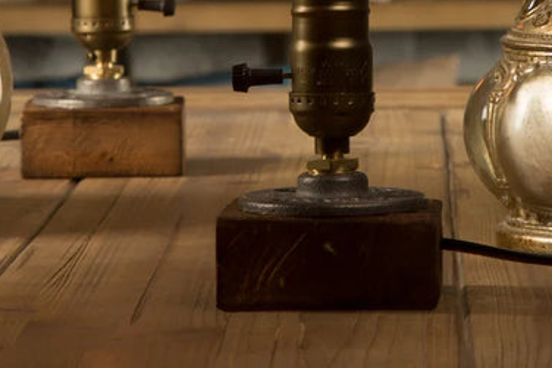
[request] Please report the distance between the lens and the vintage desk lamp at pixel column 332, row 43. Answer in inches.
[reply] 39.3 inches.
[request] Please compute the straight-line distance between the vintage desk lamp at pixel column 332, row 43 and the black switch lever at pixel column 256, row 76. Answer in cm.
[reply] 5.3 centimetres.
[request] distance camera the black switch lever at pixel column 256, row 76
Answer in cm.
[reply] 103.5 centimetres.
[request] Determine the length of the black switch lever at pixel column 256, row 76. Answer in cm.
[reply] 2.5 centimetres.
